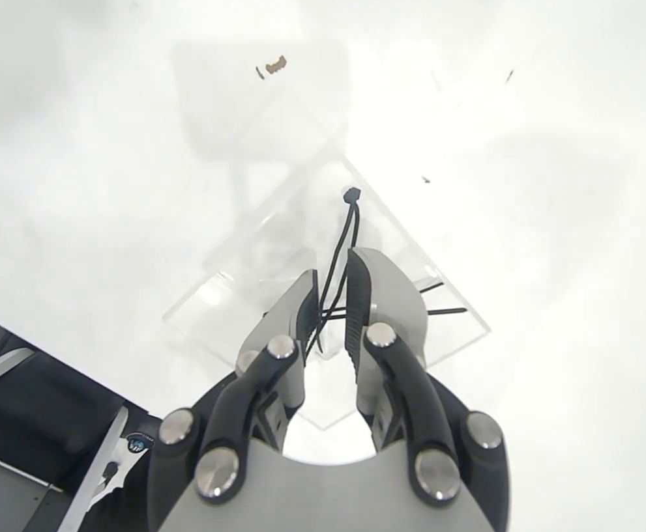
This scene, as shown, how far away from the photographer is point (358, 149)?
124 mm

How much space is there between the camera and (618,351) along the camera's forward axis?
165 mm

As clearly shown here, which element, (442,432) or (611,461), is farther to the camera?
(611,461)

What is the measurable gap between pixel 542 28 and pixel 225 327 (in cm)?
19.4

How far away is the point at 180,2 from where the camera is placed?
0.10m

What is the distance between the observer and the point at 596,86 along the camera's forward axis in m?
0.11

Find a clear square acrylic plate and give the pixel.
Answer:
[254,251]

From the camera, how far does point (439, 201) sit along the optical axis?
13.2 centimetres

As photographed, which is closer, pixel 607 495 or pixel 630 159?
pixel 630 159

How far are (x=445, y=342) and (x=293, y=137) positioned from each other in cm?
13.9

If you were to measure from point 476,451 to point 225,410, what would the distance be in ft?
0.19

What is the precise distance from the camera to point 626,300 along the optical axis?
0.15 meters

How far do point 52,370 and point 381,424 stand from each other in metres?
0.65

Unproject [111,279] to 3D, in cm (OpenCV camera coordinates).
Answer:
(-11.2, 0.7, 15.7)

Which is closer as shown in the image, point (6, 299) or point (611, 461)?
point (6, 299)

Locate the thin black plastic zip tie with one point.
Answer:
(352, 195)

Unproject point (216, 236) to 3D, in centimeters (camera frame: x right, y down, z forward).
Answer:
(-5.2, -1.4, 14.5)

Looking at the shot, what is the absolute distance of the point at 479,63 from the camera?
0.357 feet

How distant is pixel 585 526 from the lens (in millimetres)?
253
